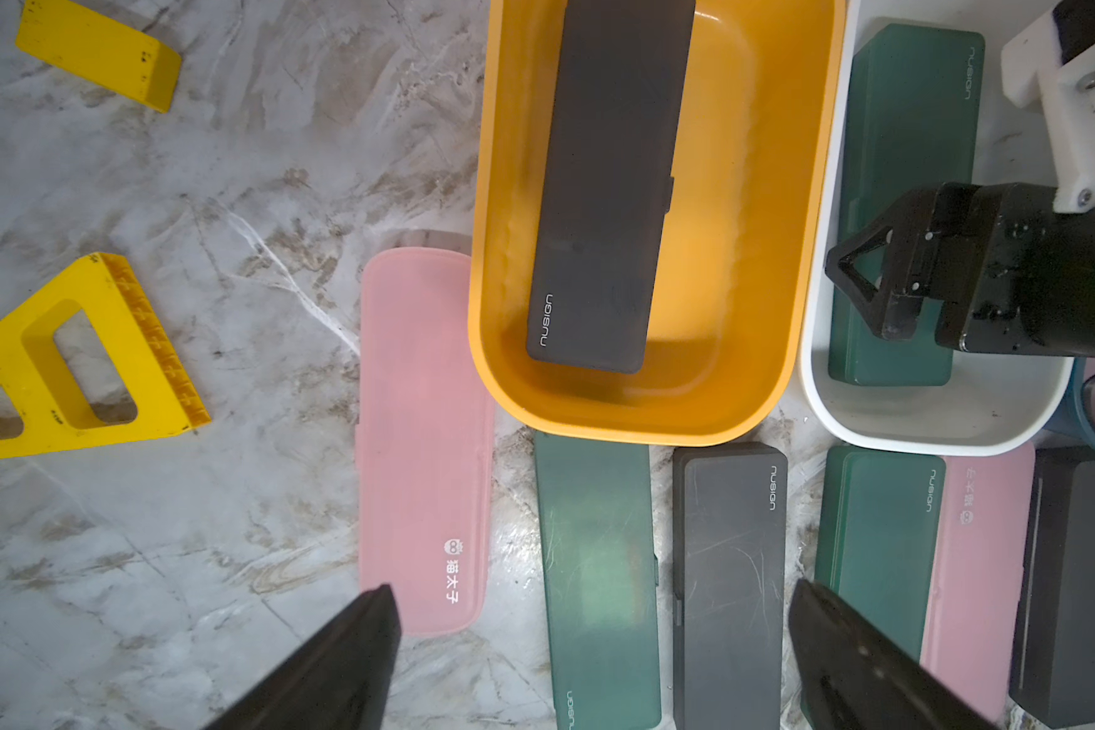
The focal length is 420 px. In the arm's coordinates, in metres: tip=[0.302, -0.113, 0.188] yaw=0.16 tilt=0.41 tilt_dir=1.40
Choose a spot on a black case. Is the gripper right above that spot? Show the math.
Black case: at (628, 19)
Going straight down, the gripper lands at: (558, 438)
Offset right in the picture ~ 0.038 m
Offset up in the picture ~ 0.210 m
Picture right, in the arm's axes = (cos(yaw), sin(yaw)) = (cos(0.16), sin(0.16)) = (0.987, 0.159)
Picture up, in the arm's axes = (-sin(yaw), cos(yaw)) = (-0.159, 0.987)
Move = offset right * picture right + offset up * picture up = 0.038 * (0.987, 0.159) + 0.210 * (-0.159, 0.987) = (0.004, 0.213) m
New position = tip + move = (0.302, -0.113) + (0.004, 0.213) = (0.306, 0.100) m
Length of the move = sqrt(0.004**2 + 0.213**2) = 0.213 m
Lined up (within 0.02 m)? 0.213 >= 0.02, so no
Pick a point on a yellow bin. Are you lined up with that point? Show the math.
Yellow bin: at (757, 107)
Going straight down, the gripper lands at: (558, 438)
Offset right in the picture ~ 0.122 m
Offset up in the picture ~ 0.184 m
Picture right, in the arm's axes = (cos(yaw), sin(yaw)) = (cos(0.16), sin(0.16)) = (0.987, 0.159)
Picture up, in the arm's axes = (-sin(yaw), cos(yaw)) = (-0.159, 0.987)
Move = offset right * picture right + offset up * picture up = 0.122 * (0.987, 0.159) + 0.184 * (-0.159, 0.987) = (0.091, 0.201) m
New position = tip + move = (0.302, -0.113) + (0.091, 0.201) = (0.393, 0.088) m
Length of the move = sqrt(0.091**2 + 0.201**2) = 0.221 m
Lined up (within 0.02 m)? 0.221 >= 0.02, so no
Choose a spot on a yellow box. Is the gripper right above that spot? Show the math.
Yellow box: at (94, 50)
Going straight down, the gripper lands at: (558, 438)
Offset right in the picture ~ -0.227 m
Offset up in the picture ~ 0.191 m
Picture right, in the arm's axes = (cos(yaw), sin(yaw)) = (cos(0.16), sin(0.16)) = (0.987, 0.159)
Picture up, in the arm's axes = (-sin(yaw), cos(yaw)) = (-0.159, 0.987)
Move = offset right * picture right + offset up * picture up = -0.227 * (0.987, 0.159) + 0.191 * (-0.159, 0.987) = (-0.254, 0.152) m
New position = tip + move = (0.302, -0.113) + (-0.254, 0.152) = (0.048, 0.039) m
Length of the move = sqrt((-0.254)**2 + 0.152**2) = 0.296 m
Lined up (within 0.02 m)? 0.296 >= 0.02, so no
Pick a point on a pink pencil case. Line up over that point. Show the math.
Pink pencil case: at (423, 434)
Going straight down, the gripper lands at: (558, 438)
Offset right in the picture ~ -0.079 m
Offset up in the picture ~ 0.003 m
Picture right, in the arm's axes = (cos(yaw), sin(yaw)) = (cos(0.16), sin(0.16)) = (0.987, 0.159)
Picture up, in the arm's axes = (-sin(yaw), cos(yaw)) = (-0.159, 0.987)
Move = offset right * picture right + offset up * picture up = -0.079 * (0.987, 0.159) + 0.003 * (-0.159, 0.987) = (-0.078, -0.010) m
New position = tip + move = (0.302, -0.113) + (-0.078, -0.010) = (0.224, -0.123) m
Length of the move = sqrt((-0.078)**2 + (-0.010)**2) = 0.079 m
Lined up to begin with (within 0.02 m)? 0.079 >= 0.02, so no
